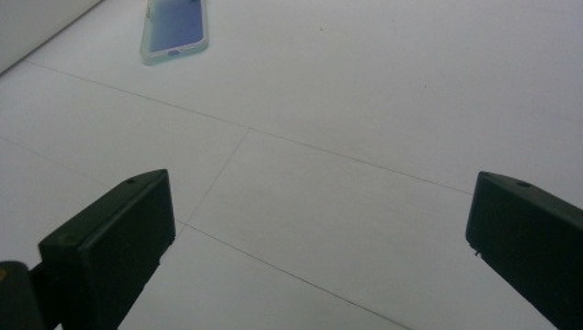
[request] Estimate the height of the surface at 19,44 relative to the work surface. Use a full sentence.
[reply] Relative to the work surface, the height of the surface at 19,44 is 0.7 inches.
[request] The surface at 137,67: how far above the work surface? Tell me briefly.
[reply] The surface at 137,67 is 0.0 inches above the work surface.
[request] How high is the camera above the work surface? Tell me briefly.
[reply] The lens's height over the work surface is 7.4 inches.
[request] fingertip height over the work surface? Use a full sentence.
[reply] To bring its tips level with the work surface, the hand must descend 3.5 inches.
